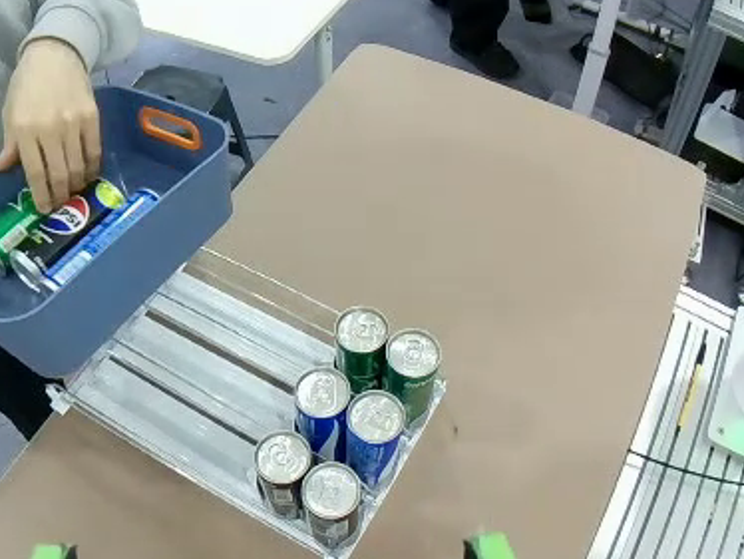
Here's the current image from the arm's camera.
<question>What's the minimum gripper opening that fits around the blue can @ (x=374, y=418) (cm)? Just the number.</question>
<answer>5</answer>
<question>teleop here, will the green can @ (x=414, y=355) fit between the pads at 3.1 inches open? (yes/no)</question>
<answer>yes</answer>
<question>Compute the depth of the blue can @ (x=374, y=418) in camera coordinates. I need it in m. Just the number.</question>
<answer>0.62</answer>
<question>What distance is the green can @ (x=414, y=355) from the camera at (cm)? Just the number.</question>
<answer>65</answer>
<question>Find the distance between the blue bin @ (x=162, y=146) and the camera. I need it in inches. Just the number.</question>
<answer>28</answer>
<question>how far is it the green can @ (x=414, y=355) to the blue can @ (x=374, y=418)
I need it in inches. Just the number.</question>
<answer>3</answer>
